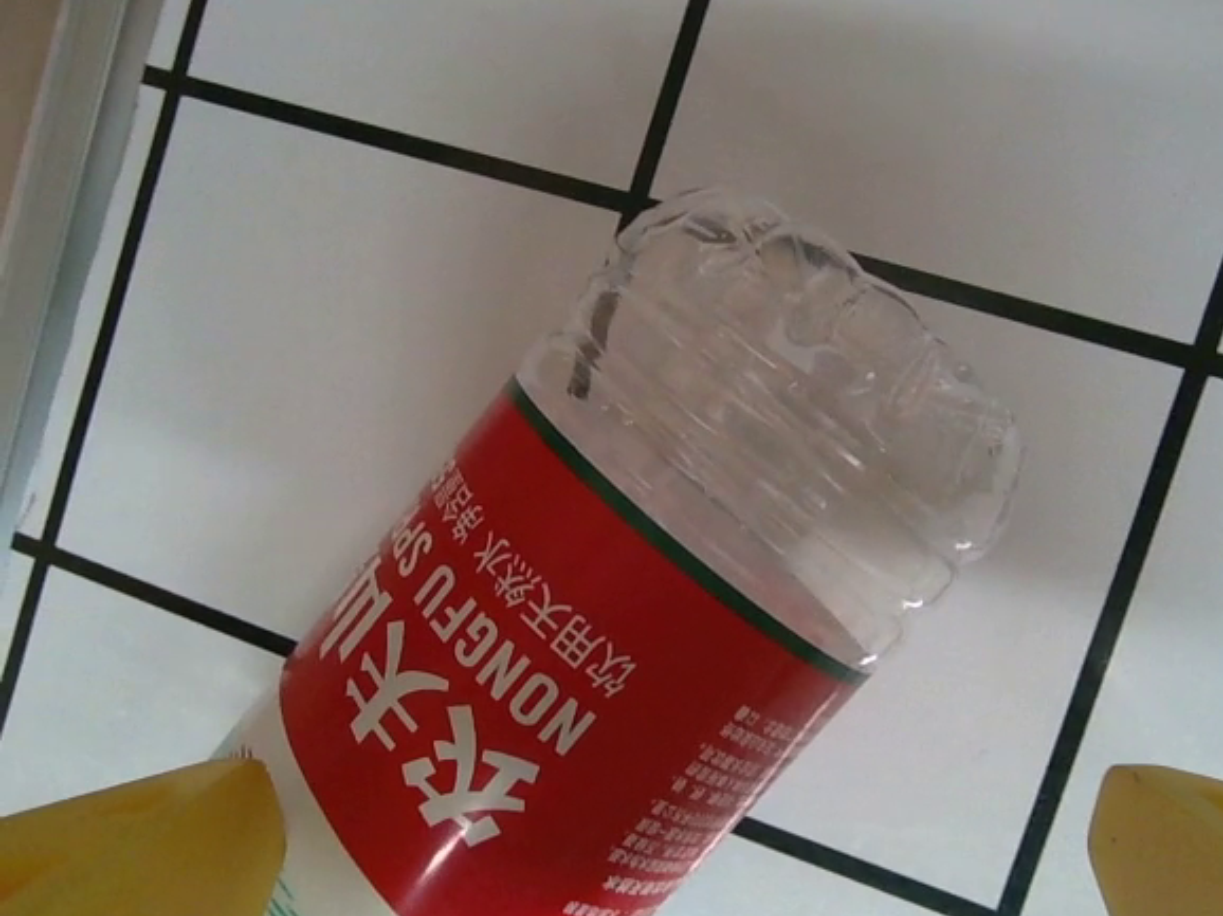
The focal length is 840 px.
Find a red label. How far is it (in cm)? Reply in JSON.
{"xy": [538, 707], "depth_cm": 8.8}
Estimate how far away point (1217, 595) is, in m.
0.14
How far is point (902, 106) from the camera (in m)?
0.14
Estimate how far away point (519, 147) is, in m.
0.15
